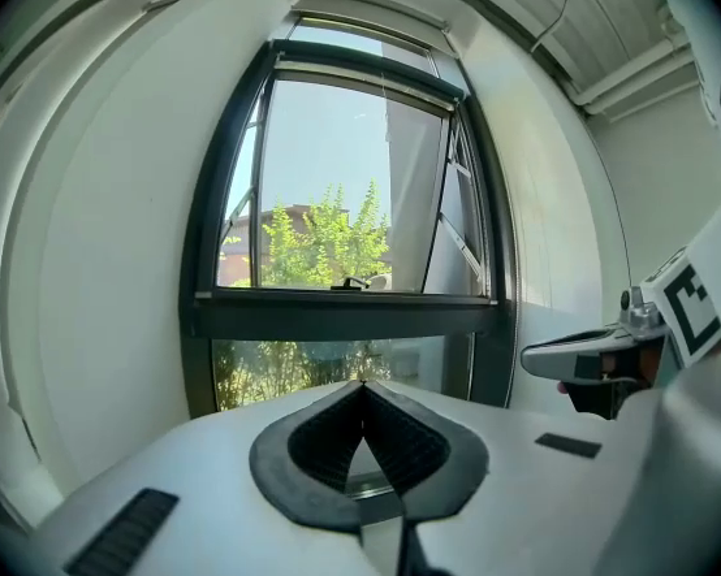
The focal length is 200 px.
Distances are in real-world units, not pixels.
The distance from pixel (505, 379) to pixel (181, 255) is 0.808 metres.
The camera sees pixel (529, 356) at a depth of 0.138 metres.
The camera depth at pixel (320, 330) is 0.373 metres.
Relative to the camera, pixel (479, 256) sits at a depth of 0.541 metres.
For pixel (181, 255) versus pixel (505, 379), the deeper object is pixel (505, 379).
